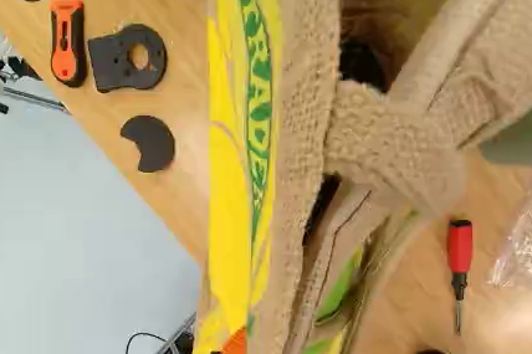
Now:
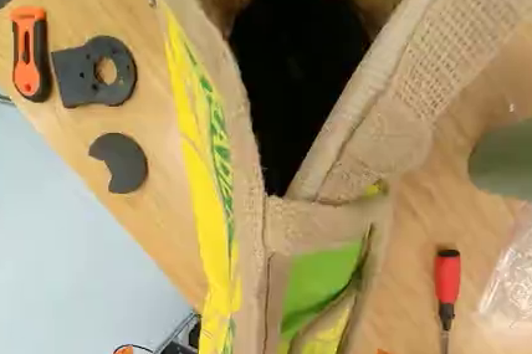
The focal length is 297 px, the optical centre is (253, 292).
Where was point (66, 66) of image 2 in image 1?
[101, 53]
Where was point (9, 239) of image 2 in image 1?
[25, 235]
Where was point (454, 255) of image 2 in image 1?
[466, 224]
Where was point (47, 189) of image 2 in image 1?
[64, 186]
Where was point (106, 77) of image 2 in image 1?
[138, 63]
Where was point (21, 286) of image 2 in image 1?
[36, 281]
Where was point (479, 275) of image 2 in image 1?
[490, 245]
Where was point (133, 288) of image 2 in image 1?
[145, 283]
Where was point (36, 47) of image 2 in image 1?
[73, 36]
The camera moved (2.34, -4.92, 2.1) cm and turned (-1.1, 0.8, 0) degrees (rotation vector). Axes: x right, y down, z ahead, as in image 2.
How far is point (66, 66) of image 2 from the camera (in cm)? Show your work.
Match in image 1: (101, 53)
Lens distortion: too large to triangulate
Depth by eye: about 36.9 cm
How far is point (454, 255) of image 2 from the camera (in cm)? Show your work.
Match in image 1: (466, 224)
Lens distortion: small
Corrected for the turn = (466, 224) rotated by (1.1, -0.8, 0) degrees = (461, 219)
Disparity in y = 219 - 255 = -36 px
Pixels from centre = 219 - 292 = -73 px
Depth = (focal length * move down - pixels from centre * move ahead) / disparity = (297 * (-4.92) - (-73) * 2.1) / (-36) = (-1461.24 - (-153.3)) / (-36) = -1307.94 / (-36) = 36.3 cm
